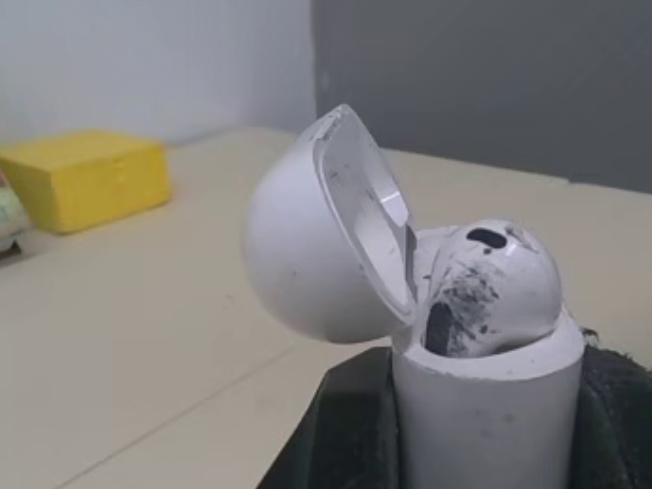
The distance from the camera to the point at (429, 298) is 0.074 metres.
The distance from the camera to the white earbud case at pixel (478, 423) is 0.072 metres.
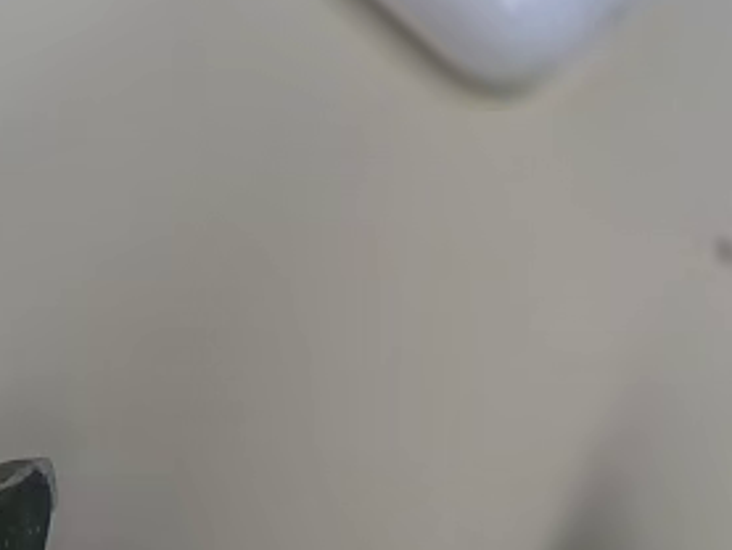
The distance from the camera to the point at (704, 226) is 0.163 metres.
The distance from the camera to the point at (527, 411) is 0.136 metres.
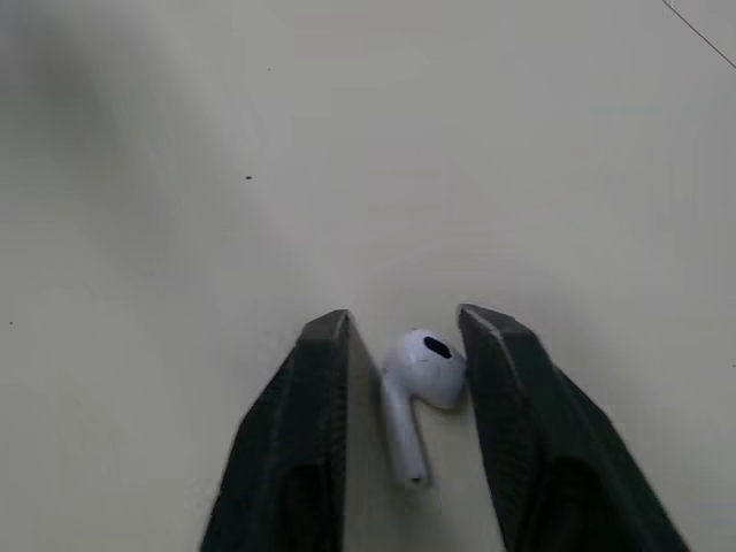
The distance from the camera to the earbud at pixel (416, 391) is 0.093 metres.
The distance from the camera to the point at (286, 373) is 0.072 metres.
